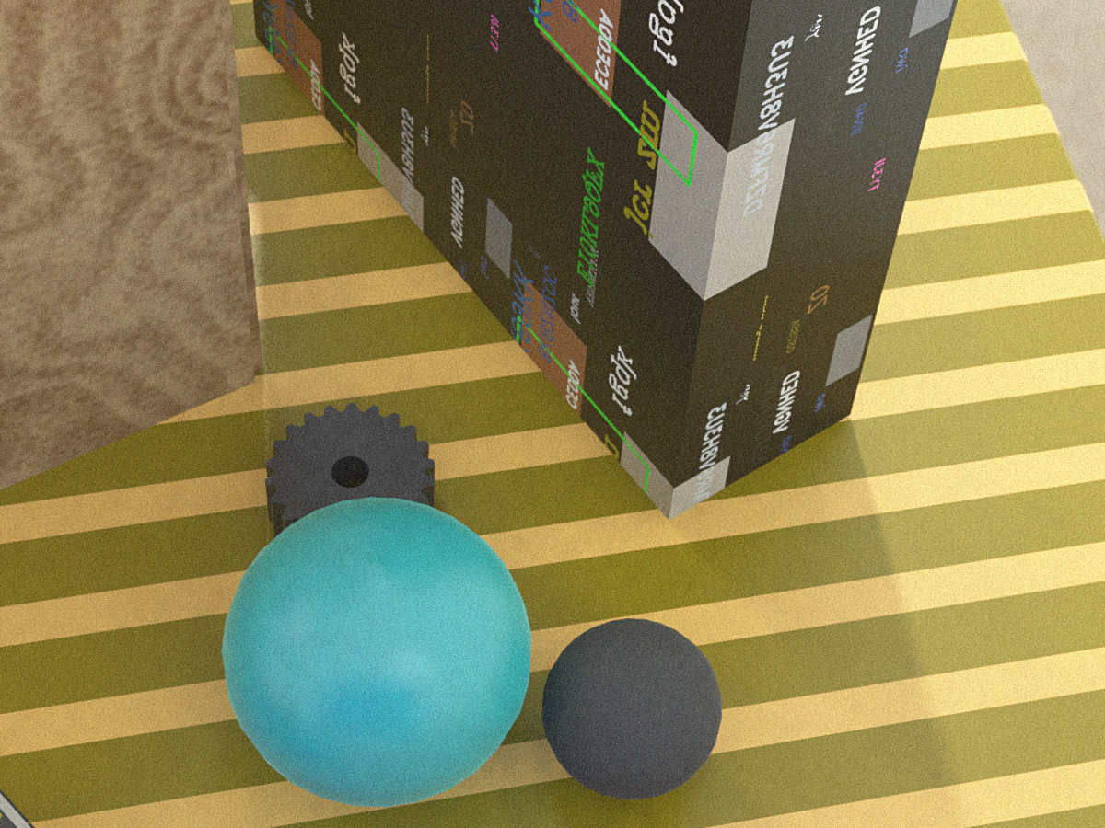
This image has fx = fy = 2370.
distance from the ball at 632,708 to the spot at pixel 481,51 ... 15.4 cm
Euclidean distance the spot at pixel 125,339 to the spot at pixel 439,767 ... 13.4 cm
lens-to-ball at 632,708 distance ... 50.5 cm
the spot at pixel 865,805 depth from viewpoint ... 53.6 cm
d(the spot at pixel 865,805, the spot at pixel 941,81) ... 22.8 cm
